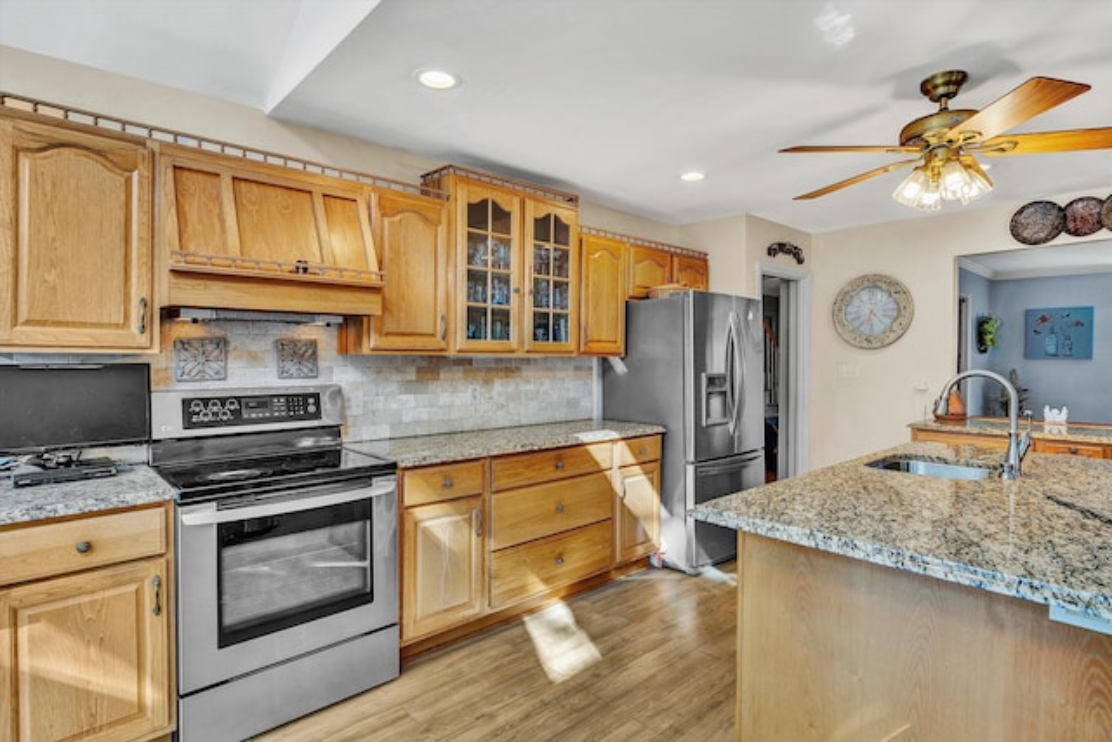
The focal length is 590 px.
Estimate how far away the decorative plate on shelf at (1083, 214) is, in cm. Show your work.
Endpoints: (1083, 196), (1083, 237)
Actual size ≈ 25.1 cm
Size in pixels = 237 - 196 = 41 px
Distance from the camera = focal length · actual size / size in pixels = 590 · 25.1 / 41 = 361.2 cm
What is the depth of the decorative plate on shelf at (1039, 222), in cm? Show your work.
Endpoints: (1009, 223), (1064, 223)
Actual size ≈ 36.1 cm
Size in pixels = 1064 - 1009 = 55 px
Distance from the camera = focal length · actual size / size in pixels = 590 · 36.1 / 55 = 387.3 cm
